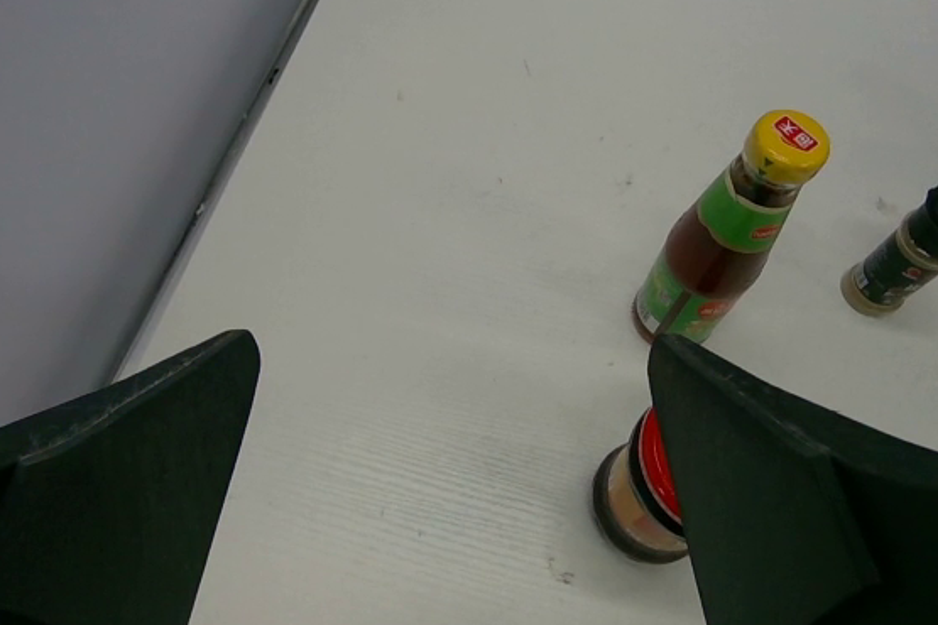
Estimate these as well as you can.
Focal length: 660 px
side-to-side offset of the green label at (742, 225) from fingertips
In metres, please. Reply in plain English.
0.125 m right, more or less.
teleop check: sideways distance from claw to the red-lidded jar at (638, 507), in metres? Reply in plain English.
For the red-lidded jar at (638, 507): 0.076 m right.
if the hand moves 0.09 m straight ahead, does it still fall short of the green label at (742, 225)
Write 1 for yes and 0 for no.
1
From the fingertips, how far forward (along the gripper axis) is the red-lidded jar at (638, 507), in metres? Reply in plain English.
The red-lidded jar at (638, 507) is 0.022 m ahead.
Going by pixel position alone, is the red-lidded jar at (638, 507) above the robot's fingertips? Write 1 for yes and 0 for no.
0.
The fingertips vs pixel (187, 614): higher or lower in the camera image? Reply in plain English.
In the camera image, the fingertips appear higher than pixel (187, 614).
